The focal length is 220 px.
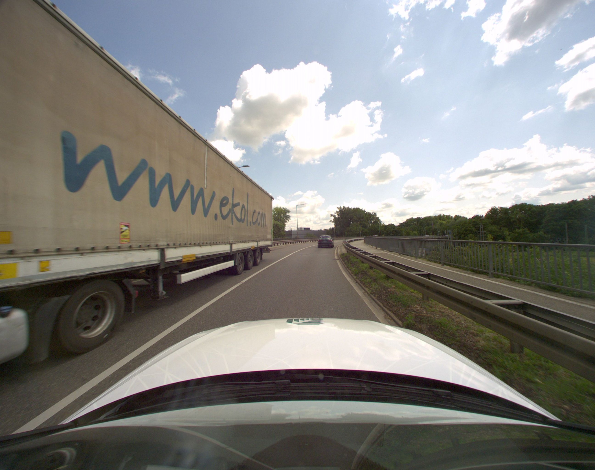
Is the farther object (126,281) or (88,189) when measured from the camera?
(126,281)

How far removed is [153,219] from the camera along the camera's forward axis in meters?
4.05

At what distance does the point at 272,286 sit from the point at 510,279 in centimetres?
644

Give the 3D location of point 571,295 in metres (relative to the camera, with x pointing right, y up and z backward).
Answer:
(5.19, -1.18, -4.28)

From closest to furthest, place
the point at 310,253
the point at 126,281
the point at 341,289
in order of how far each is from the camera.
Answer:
the point at 126,281
the point at 341,289
the point at 310,253

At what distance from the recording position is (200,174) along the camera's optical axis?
571cm

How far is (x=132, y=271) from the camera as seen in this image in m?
3.59

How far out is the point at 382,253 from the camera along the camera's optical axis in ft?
46.0

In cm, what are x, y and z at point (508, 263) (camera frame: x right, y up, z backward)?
(530, -75, -570)

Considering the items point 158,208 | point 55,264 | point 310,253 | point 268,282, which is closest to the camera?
point 55,264

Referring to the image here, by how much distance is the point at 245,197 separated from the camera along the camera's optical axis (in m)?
9.26

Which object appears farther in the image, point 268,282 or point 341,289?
point 268,282

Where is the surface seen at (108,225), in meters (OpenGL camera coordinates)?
(-2.76, 0.12, -3.19)

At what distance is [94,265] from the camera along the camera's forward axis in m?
2.96

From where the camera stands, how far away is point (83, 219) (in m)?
2.84

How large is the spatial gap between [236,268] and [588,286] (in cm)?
936

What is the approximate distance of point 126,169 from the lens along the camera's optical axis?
3505 mm

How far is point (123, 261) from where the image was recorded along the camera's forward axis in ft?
11.1

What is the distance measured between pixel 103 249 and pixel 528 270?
8.49 metres

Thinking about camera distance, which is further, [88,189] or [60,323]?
[88,189]

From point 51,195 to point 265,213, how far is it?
393 inches

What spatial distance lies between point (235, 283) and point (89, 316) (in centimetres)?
473

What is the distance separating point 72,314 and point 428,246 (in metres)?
10.9
